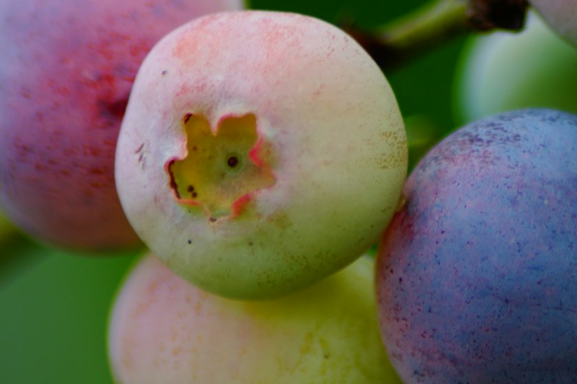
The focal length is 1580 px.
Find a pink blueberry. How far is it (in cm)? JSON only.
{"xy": [260, 153], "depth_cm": 6.1}
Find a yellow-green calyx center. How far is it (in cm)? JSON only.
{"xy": [221, 165], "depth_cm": 6.2}
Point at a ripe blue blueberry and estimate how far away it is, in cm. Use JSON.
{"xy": [529, 280], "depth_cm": 6.4}
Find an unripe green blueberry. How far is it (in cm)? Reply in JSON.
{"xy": [264, 381], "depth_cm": 7.0}
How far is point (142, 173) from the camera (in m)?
0.063
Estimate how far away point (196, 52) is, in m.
0.063
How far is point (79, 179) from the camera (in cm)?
7.3
